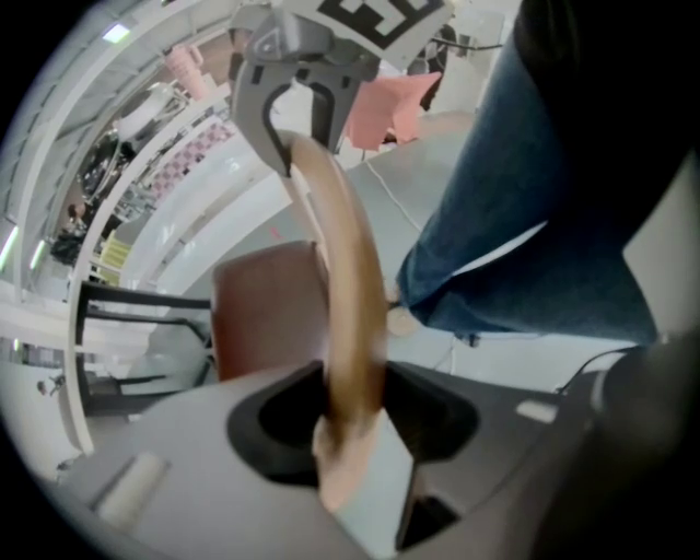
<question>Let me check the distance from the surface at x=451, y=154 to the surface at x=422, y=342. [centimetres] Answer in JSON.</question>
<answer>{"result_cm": 147.4}</answer>
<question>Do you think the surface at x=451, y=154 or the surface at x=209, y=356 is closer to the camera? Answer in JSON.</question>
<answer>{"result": "surface at x=209, y=356"}</answer>
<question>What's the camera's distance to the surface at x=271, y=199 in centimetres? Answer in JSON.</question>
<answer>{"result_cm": 127.7}</answer>
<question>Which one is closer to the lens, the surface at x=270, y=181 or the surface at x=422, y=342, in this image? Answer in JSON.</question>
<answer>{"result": "surface at x=422, y=342"}</answer>
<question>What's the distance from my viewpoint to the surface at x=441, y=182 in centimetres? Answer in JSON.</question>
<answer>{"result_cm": 97.8}</answer>
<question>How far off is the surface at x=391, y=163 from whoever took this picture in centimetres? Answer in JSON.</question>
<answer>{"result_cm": 103.0}</answer>
